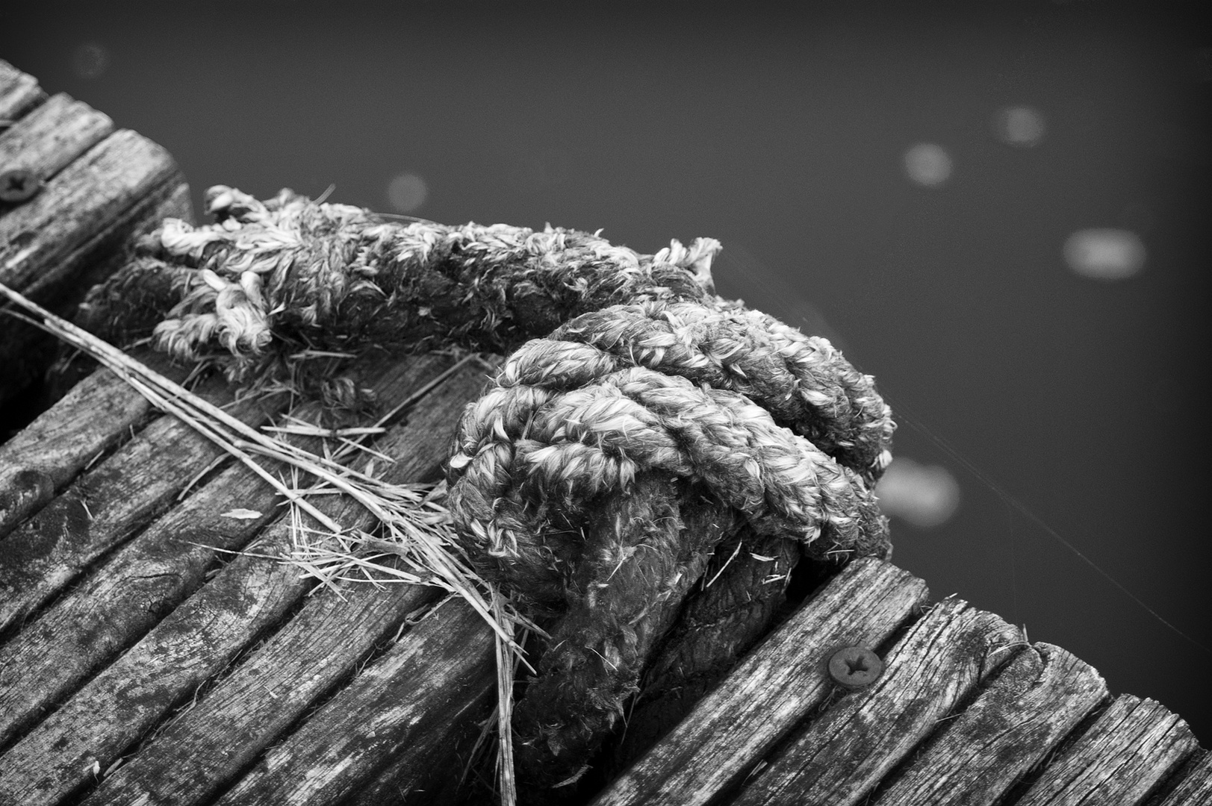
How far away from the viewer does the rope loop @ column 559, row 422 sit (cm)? 64.1
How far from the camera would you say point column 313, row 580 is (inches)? 27.0
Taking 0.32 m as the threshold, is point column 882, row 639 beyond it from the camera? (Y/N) Y
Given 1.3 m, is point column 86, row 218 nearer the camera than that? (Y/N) Y
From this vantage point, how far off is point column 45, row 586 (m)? 0.682
